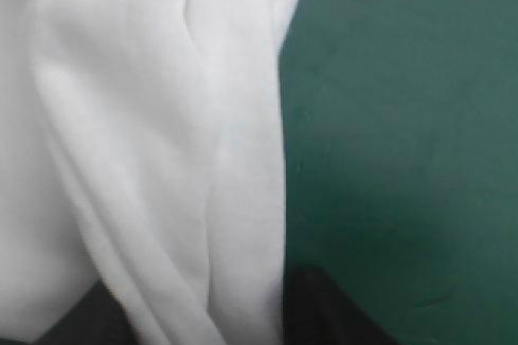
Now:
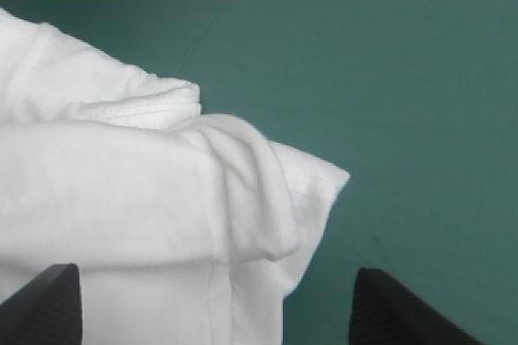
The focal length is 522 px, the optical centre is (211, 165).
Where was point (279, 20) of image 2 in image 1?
out of view
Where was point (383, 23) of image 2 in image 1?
out of view
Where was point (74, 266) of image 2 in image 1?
on the gripper
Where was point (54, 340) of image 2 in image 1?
on the gripper
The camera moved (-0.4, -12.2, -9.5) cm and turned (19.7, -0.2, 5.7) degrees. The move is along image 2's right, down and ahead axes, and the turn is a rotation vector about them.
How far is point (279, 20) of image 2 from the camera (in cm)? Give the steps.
In image 1: out of view, so can't triangulate
Estimated depth ≈ 21.0 cm
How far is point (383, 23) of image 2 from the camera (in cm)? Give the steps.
In image 1: out of view, so can't triangulate
Estimated depth ≈ 20.9 cm
